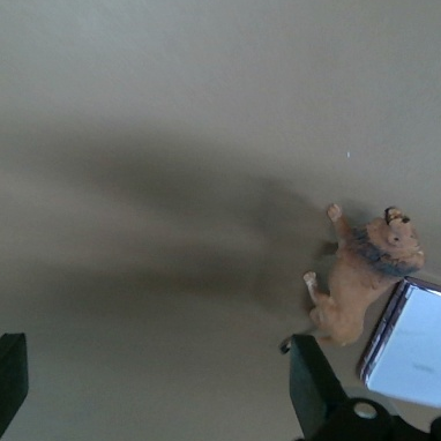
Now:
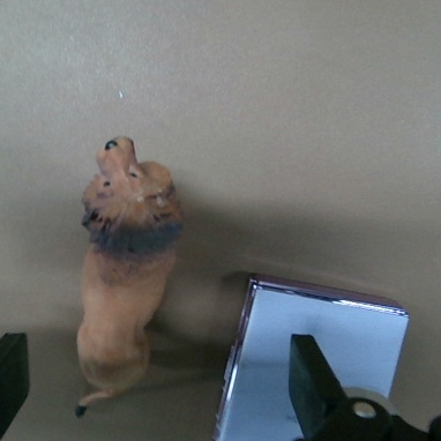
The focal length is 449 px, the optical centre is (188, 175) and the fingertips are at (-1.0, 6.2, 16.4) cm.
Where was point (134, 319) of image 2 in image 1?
[368, 305]
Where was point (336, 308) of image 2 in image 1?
out of view
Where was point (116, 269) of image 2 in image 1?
[376, 281]
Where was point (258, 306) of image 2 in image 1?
[412, 298]
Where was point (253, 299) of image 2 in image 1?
[408, 293]
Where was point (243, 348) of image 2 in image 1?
[397, 321]
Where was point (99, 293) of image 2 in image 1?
[357, 291]
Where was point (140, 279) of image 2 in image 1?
[385, 286]
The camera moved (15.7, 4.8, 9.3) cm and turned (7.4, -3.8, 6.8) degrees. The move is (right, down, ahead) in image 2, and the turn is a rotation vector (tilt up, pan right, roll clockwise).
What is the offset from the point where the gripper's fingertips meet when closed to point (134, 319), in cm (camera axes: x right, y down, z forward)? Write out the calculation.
Match in image 1: (368, 305)
Lens distortion: small
Without the rotation = (368, 305) rotated by (-7.4, 3.8, -6.8) degrees = (432, 349)
Parallax in x = 432 - 134 = 298 px
Pixels from centre = 432 - 188 = 244 px
Depth = (focal length * move right - pixels from centre * move ahead) / parallax = (449 * 15.7 - 244 * 9.3) / 298 = (7049.3 - 2269.2) / 298 = 4780.1 / 298 = 16.0 cm
Right of the camera = (x - centre x) * depth / focal length = (134 - 188) * 16.0 / 449 = -1.9 cm
Down from the camera = (y - centre y) * depth / focal length = (319 - 175) * 16.0 / 449 = 5.1 cm
From the fingertips = (right, down, depth) - fingertips = (-1.9, 5.1, 16.0) - (-1.0, 6.2, 16.4) = (-0.9, -1.1, -0.4) cm
Would the fingertips close on that exact spot? maybe
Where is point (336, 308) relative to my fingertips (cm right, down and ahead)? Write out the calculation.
Match in image 1: out of view, so can't triangulate
Depth ~ 19.6 cm
Right of the camera = (x - centre x) * depth / focal length = (336 - 188) * 19.6 / 449 = 6.5 cm
Down from the camera = (y - centre y) * depth / focal length = (308 - 175) * 19.6 / 449 = 5.8 cm
From the fingertips = (right, down, depth) - fingertips = (6.5, 5.8, 19.6) - (-1.0, 6.2, 16.4) = (7.5, -0.4, 3.2) cm
Would the fingertips close on that exact spot? no
